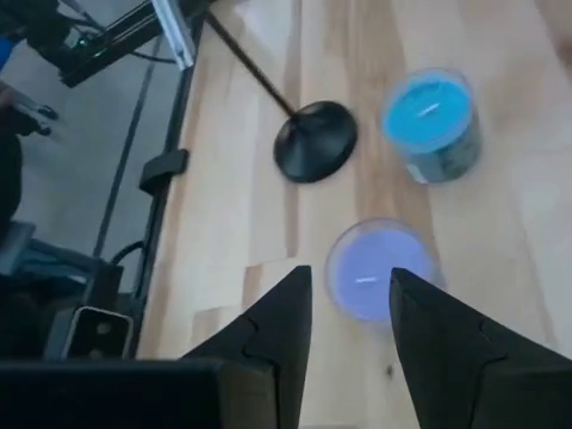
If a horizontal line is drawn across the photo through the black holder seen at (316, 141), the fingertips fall below it.
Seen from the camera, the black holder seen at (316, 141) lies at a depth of 0.268 meters.
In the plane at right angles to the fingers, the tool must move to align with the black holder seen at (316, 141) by 0.011 meters left and 0.010 meters up.
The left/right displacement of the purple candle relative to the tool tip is 0.020 meters right.
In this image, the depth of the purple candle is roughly 0.190 meters.
